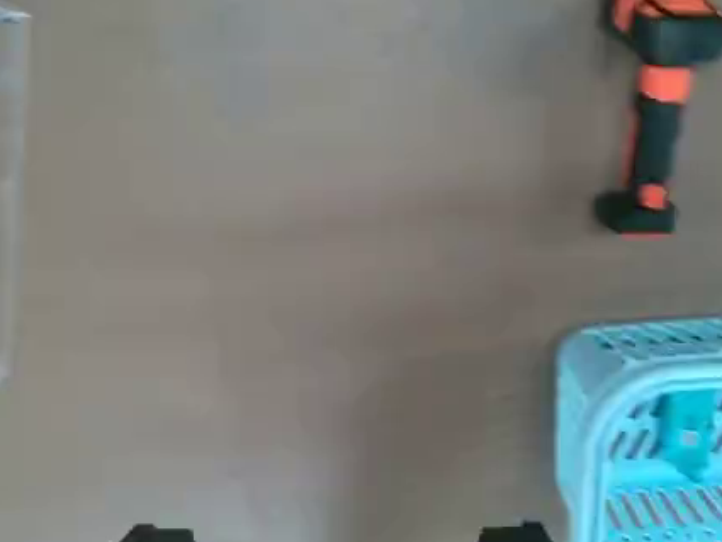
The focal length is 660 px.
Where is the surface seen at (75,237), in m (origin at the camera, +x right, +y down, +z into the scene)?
(-0.243, -0.028, 0.571)

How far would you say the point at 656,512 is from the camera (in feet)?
1.937

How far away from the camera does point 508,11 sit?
1.740 feet

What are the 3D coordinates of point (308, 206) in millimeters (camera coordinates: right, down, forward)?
(-44, -54, 567)

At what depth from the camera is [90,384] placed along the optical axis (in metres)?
0.606

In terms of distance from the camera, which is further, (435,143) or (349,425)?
(349,425)

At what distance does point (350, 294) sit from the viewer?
0.588 m

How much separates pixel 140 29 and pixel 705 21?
41.2 centimetres

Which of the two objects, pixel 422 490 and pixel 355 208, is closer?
pixel 355 208

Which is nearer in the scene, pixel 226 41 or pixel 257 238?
pixel 226 41

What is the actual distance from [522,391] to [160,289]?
34.5cm

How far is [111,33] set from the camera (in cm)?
53.2

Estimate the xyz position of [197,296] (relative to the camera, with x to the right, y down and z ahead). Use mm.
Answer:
(-144, 23, 586)

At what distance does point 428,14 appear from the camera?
531mm

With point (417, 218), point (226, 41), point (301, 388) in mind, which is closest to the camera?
point (226, 41)

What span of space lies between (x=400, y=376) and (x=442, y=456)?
9.6cm

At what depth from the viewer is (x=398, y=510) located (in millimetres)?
645

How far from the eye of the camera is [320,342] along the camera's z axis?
1.964 ft

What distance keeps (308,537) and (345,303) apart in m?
0.255

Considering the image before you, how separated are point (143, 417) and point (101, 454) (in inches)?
2.37

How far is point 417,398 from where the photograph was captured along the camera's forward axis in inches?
24.17

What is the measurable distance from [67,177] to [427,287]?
31.7cm

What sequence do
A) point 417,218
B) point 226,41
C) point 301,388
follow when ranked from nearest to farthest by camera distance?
point 226,41 → point 417,218 → point 301,388
